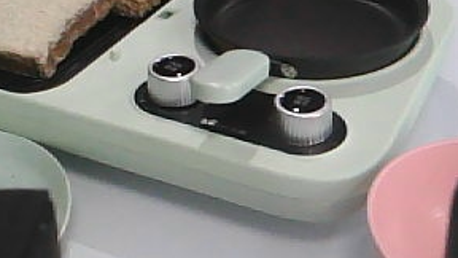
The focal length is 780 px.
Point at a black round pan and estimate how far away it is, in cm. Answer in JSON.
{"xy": [331, 16], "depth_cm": 57.5}
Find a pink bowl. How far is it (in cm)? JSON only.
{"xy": [414, 188], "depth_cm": 41.8}
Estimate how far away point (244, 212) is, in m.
0.470
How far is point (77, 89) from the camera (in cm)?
48.8
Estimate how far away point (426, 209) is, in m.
0.423
